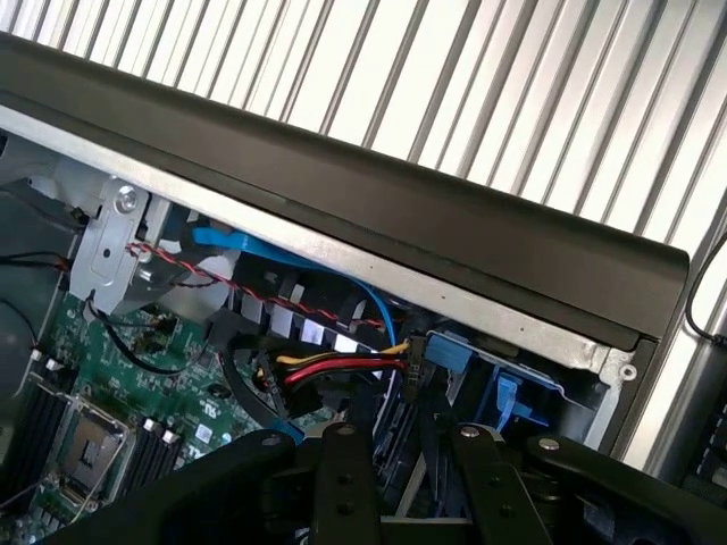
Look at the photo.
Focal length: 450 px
Quick one: depth of the surface at (102, 214) in mm?
Answer: 297
Let me know the depth of the surface at (533, 480). Give it in mm.
Answer: 96
How far is it from the surface at (102, 214) over to the surface at (533, 480) in mm?
Answer: 305
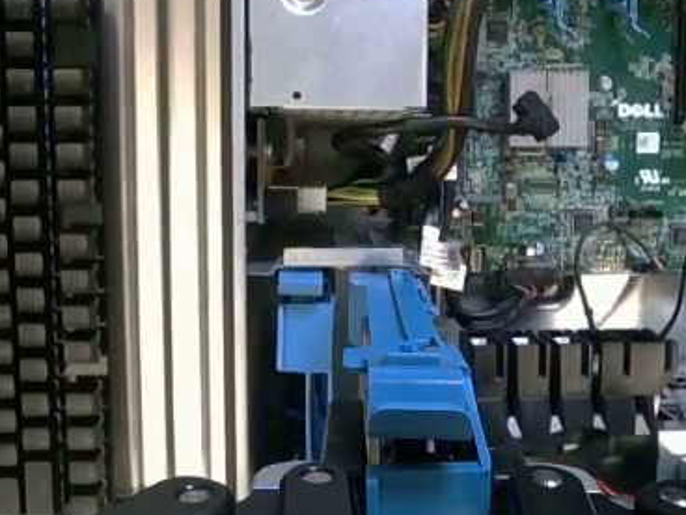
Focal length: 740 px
Quick one: depth of the surface at (606, 17) in mm?
Answer: 401
Let me know the depth of the surface at (146, 413). Give it in mm.
Answer: 442
How far is it from the surface at (146, 413) over to the surface at (437, 458) in mm?
Answer: 350
